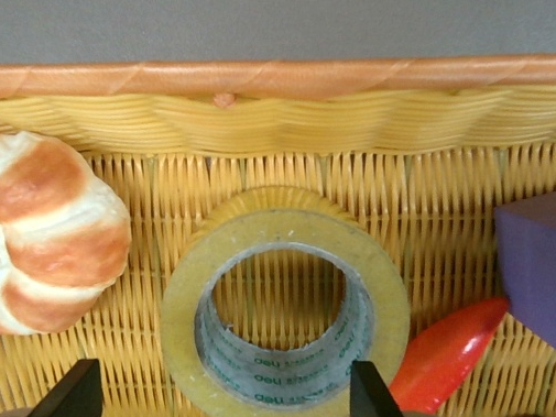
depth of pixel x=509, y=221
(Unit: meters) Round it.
Maybe 0.21 meters.
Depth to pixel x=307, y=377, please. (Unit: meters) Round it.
I'd estimate 0.22 meters.
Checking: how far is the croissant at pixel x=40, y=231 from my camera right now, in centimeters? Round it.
Its depth is about 17 centimeters.
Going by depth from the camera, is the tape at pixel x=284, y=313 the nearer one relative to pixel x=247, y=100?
no
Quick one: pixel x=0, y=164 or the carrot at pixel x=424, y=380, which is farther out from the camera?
My answer is the carrot at pixel x=424, y=380.
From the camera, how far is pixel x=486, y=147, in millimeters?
Its depth is about 220 millimeters.
